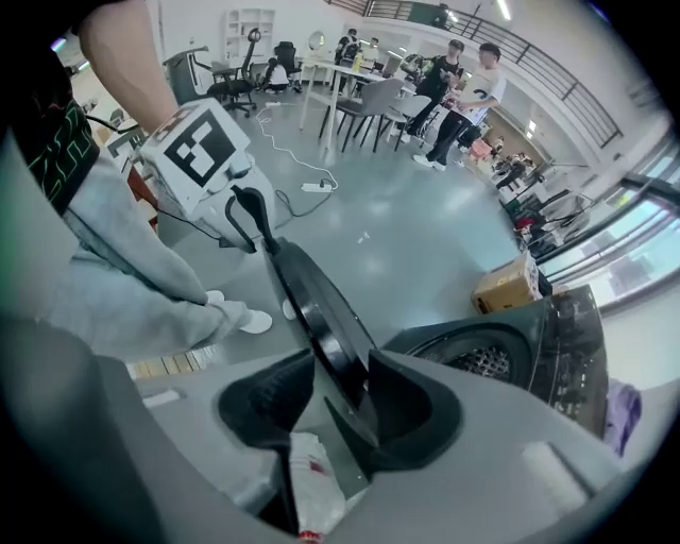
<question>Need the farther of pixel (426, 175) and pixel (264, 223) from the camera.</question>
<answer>Pixel (426, 175).</answer>
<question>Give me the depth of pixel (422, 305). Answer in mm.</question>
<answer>~968 millimetres.</answer>
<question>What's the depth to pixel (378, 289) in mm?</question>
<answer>~932 millimetres.</answer>
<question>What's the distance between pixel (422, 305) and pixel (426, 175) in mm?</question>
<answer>~1647 millimetres.</answer>
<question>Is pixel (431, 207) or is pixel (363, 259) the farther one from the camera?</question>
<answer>Pixel (431, 207).</answer>
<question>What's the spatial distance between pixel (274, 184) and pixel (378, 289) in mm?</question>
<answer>~1030 millimetres.</answer>
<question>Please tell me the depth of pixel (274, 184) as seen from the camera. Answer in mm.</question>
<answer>~1044 millimetres.</answer>
